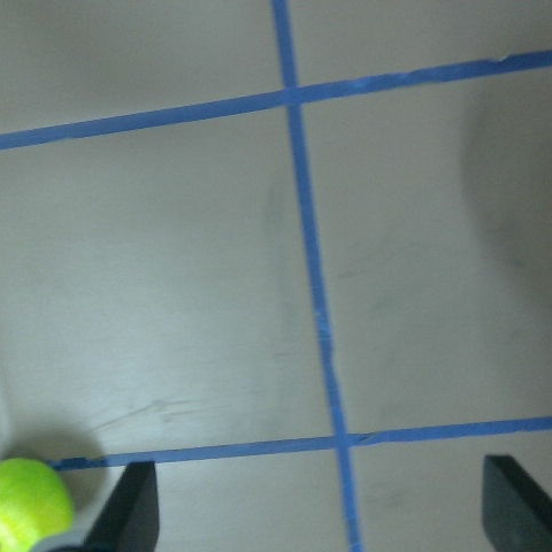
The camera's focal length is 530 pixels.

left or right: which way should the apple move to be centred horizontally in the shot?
Right.
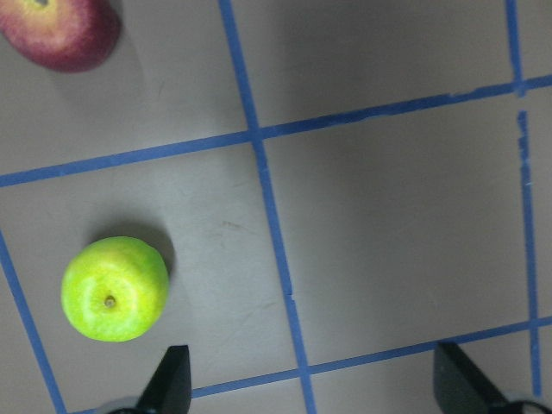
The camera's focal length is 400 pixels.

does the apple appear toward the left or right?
Left.
